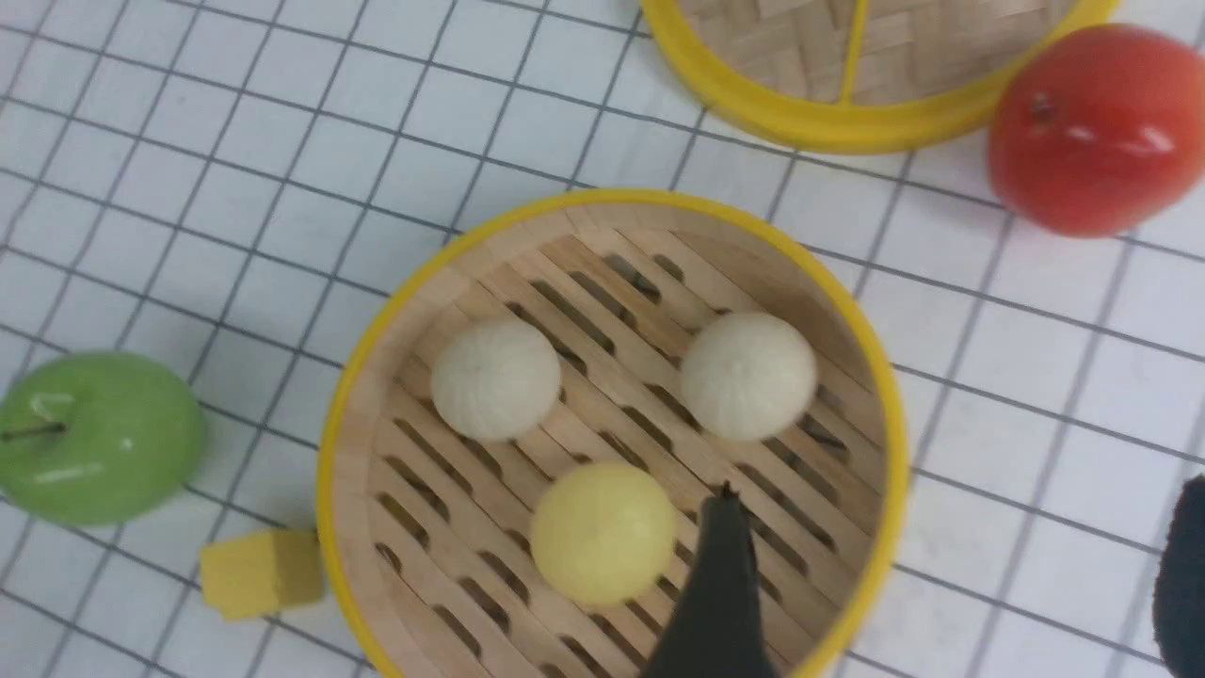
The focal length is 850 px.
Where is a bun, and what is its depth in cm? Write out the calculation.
Position in the image: (497, 379)
Edges: (451, 426), (542, 334)
Apparent span = √((542 − 451)² + (426 − 334)²) = 129 px
Real span ≈ 5.1 cm
Depth = focal length × real span ÷ apparent span = 850 × 5.1 ÷ 129 = 33.6 cm
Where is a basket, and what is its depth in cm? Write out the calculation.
Position in the image: (885, 451)
Edges: (322, 433), (906, 433)
Apparent span = 906 − 322 = 584 px
Real span ≈ 21.6 cm
Depth = focal length × real span ÷ apparent span = 850 × 21.6 ÷ 584 = 31.4 cm
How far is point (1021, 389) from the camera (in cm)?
34.8
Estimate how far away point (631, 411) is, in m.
0.353
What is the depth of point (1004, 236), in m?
0.358
